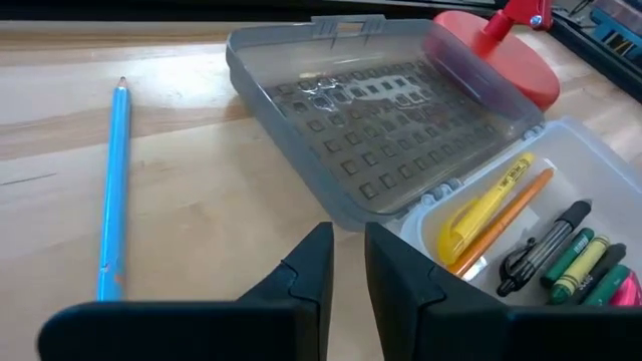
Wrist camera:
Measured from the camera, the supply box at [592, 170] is 24cm away.
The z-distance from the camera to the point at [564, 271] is 18cm.
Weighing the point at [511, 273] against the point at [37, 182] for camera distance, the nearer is the point at [37, 182].
